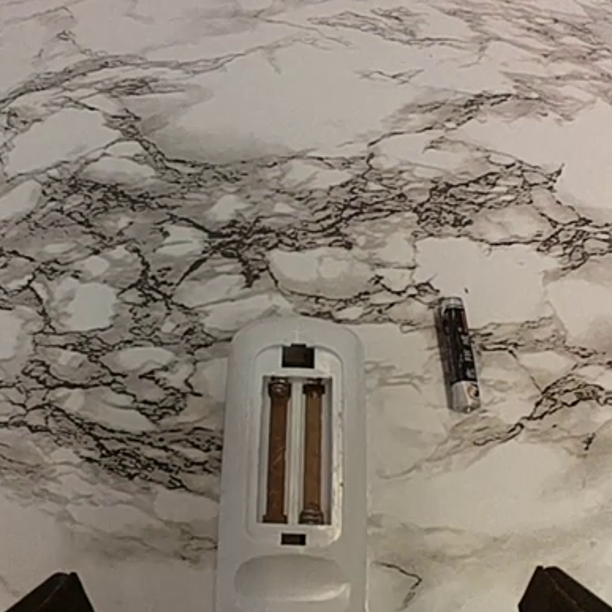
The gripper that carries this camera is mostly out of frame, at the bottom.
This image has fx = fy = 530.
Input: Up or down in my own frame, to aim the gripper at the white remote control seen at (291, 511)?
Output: down
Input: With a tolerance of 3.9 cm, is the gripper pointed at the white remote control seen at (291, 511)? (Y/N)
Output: Y
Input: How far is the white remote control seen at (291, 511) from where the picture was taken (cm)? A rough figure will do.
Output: 15 cm
